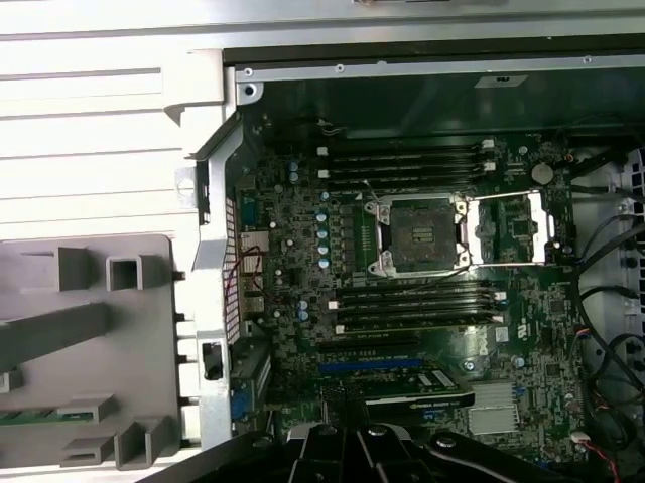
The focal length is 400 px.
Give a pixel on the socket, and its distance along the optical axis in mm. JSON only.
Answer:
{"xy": [418, 233], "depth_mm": 362}

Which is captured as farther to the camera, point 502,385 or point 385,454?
point 502,385

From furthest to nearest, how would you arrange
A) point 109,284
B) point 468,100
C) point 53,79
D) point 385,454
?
point 53,79 → point 109,284 → point 468,100 → point 385,454

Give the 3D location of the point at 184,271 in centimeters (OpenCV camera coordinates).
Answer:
(-12.9, 2.4, 38.0)

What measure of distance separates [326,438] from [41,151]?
0.411 metres

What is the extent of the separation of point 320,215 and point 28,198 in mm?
282

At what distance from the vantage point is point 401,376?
32.6cm

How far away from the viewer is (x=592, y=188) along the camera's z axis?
38.3 cm

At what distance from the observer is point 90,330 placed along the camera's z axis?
34.7 cm

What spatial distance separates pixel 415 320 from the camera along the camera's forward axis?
1.183ft

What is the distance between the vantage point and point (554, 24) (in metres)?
0.396

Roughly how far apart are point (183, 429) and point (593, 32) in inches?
21.99

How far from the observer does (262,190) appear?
1.190ft

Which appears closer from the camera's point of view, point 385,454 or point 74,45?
point 385,454

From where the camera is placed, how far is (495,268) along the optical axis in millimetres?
365

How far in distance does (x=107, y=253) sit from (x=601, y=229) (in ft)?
1.537

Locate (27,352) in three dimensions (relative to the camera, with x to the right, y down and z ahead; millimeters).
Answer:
(-196, 72, 265)

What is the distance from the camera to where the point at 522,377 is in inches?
14.32
